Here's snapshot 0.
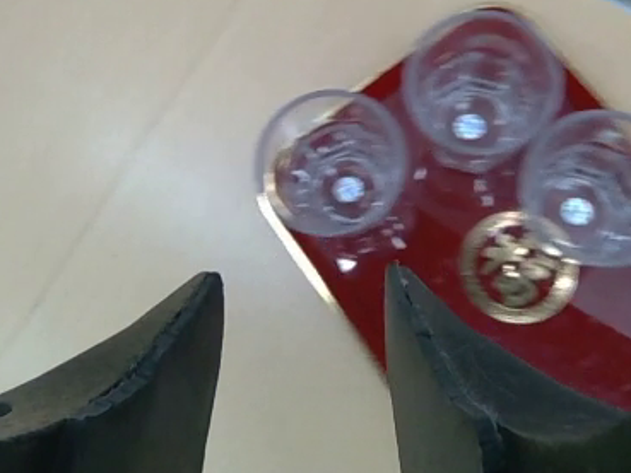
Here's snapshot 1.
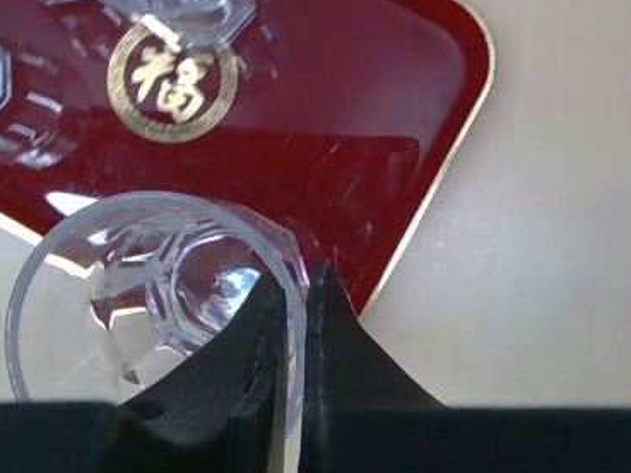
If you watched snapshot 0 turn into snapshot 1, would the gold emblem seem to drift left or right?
left

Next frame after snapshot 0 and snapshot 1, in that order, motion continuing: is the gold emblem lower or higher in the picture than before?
higher

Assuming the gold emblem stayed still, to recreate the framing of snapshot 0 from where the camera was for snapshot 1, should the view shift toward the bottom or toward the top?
toward the top

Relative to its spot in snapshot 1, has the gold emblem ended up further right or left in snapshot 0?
right

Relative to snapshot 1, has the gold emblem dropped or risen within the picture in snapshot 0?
dropped

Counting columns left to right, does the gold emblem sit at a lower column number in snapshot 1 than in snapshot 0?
yes

